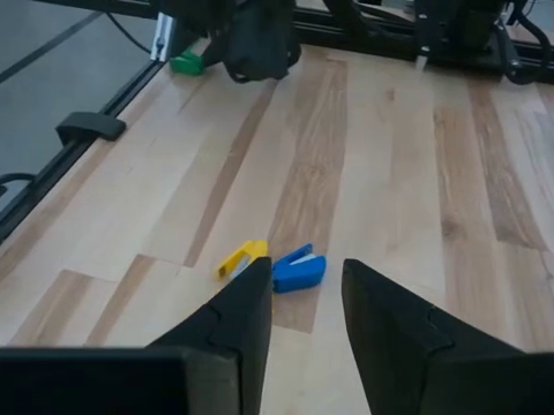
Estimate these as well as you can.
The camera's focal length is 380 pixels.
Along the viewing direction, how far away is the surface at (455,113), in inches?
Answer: 16.6 inches
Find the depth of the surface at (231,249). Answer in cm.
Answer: 28.0 centimeters
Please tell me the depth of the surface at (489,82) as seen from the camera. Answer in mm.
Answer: 474 millimeters
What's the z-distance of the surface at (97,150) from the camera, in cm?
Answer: 34.3 centimeters
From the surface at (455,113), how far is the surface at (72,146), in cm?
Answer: 40.0 centimeters
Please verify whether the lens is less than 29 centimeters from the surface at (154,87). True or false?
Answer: false
